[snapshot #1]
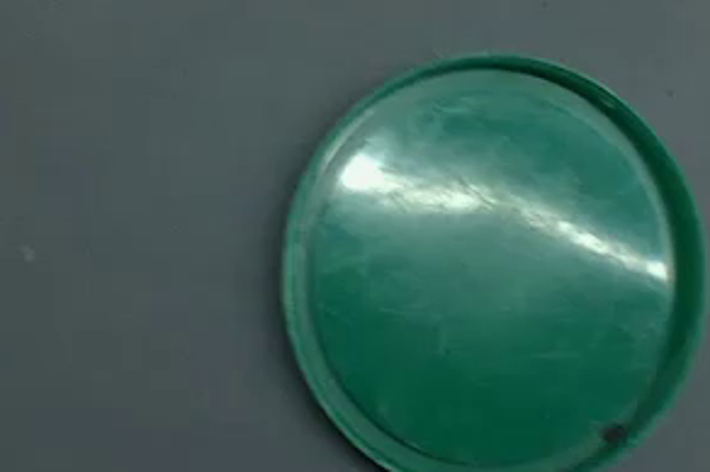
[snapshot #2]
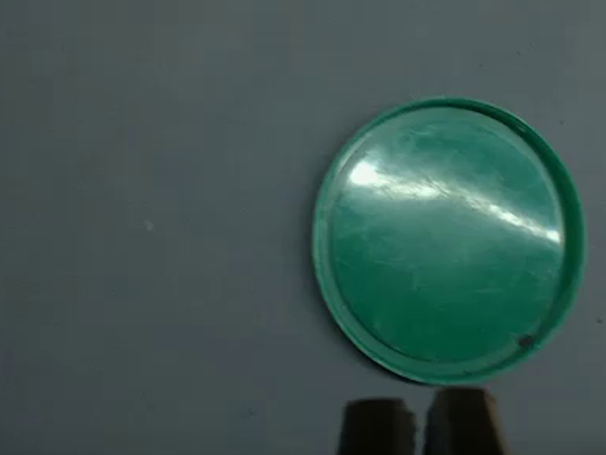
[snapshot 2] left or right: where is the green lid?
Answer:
Right
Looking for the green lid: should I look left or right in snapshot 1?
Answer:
Right
